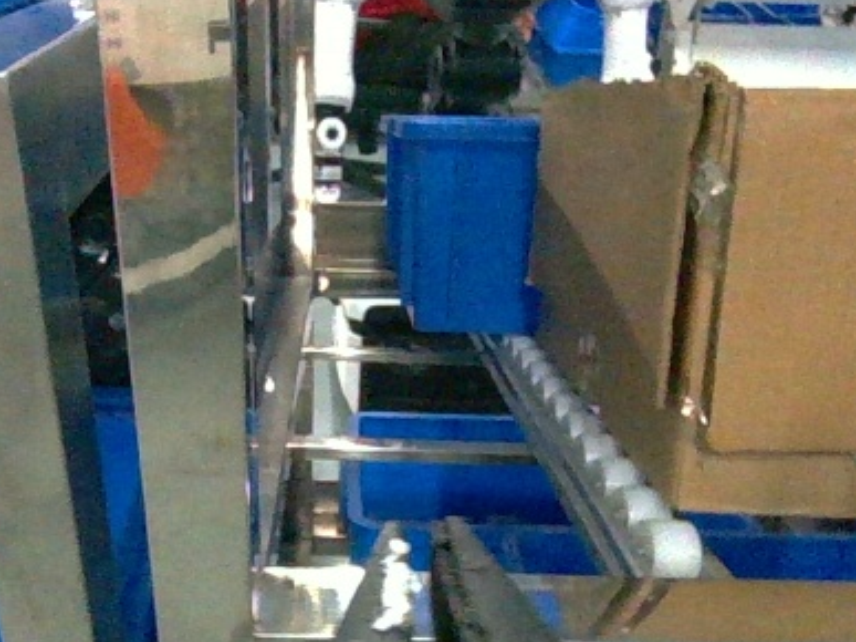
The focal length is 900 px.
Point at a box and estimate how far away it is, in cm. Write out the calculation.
Location: (781, 277)
Edge pixels: (772, 513), (799, 91)
Span in the image = √((799 − 772)² + (513 − 91)²) = 423 px
Physical span ≈ 19.3 cm
Depth = focal length × physical span / span in the image = 900 × 19.3 / 423 = 41.1 cm
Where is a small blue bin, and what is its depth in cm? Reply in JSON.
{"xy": [463, 175], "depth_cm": 73.2}
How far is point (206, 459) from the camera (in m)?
0.324
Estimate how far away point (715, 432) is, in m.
0.402
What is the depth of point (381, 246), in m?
1.069
